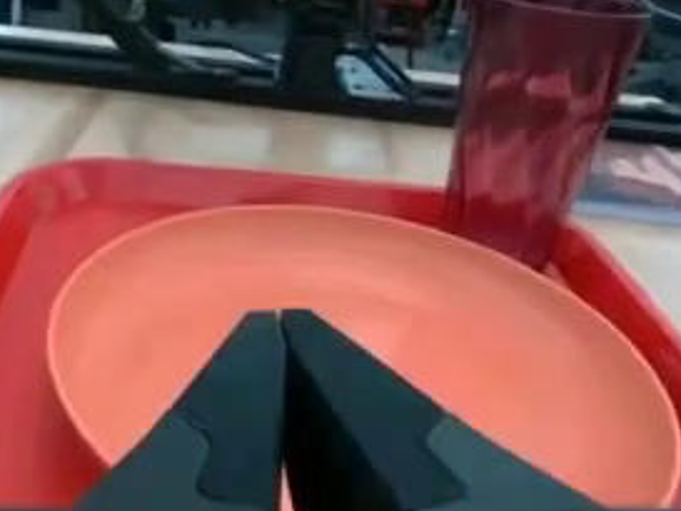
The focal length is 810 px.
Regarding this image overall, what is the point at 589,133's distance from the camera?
426 millimetres

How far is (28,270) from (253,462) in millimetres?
369

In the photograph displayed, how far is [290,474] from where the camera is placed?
0.302 feet

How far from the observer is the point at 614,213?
0.585m

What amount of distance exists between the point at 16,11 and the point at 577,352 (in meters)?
2.265

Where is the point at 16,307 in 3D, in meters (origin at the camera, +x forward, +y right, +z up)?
(0.369, -0.156, -0.026)

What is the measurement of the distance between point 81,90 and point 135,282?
363 millimetres

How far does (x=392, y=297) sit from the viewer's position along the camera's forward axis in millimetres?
419

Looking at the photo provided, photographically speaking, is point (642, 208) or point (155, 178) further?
point (642, 208)

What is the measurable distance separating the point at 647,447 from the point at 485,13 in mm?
220

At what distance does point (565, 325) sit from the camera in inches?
15.50

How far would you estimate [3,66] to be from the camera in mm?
669

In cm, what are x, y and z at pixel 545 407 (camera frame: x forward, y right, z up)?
(35.7, 8.1, -6.2)

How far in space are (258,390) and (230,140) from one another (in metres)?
0.546

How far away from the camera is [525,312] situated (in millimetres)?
406

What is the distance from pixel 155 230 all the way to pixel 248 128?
273 mm

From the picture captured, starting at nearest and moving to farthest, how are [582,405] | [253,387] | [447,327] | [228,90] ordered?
[253,387] < [582,405] < [447,327] < [228,90]

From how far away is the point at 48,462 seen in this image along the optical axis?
0.289 m

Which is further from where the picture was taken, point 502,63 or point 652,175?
point 652,175

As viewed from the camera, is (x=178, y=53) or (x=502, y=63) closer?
(x=502, y=63)

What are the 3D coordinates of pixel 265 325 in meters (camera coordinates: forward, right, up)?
(0.100, -0.010, -0.009)

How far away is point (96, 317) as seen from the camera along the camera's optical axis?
0.329 metres

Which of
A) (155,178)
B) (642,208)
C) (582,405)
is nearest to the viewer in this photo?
(582,405)
